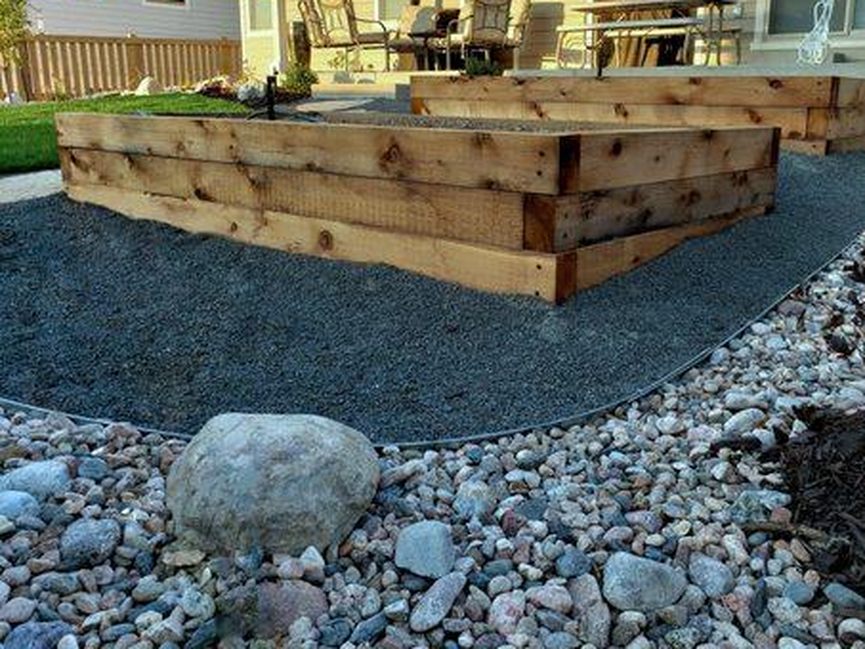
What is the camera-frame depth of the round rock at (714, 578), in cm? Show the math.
Opposite edges: (688, 575), (734, 575)
True size parallel to the image plane ≈ 8.3 cm
Apparent size = 734 - 688 = 46 px
Focal length ≈ 820 px
Depth = focal length * true size / apparent size = 820 * 8.3 / 46 = 148.0 cm
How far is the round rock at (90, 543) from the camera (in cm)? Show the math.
Opposite edges: (59, 542), (119, 541)
True size parallel to the image plane ≈ 11.3 cm
Apparent size = sqrt((119 - 59)^2 + (542 - 541)^2) = 60 px
Depth = focal length * true size / apparent size = 820 * 11.3 / 60 = 154.4 cm
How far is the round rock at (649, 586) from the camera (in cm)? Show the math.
Opposite edges: (602, 582), (687, 582)
True size parallel to the image plane ≈ 14.9 cm
Apparent size = 687 - 602 = 85 px
Depth = focal length * true size / apparent size = 820 * 14.9 / 85 = 143.7 cm
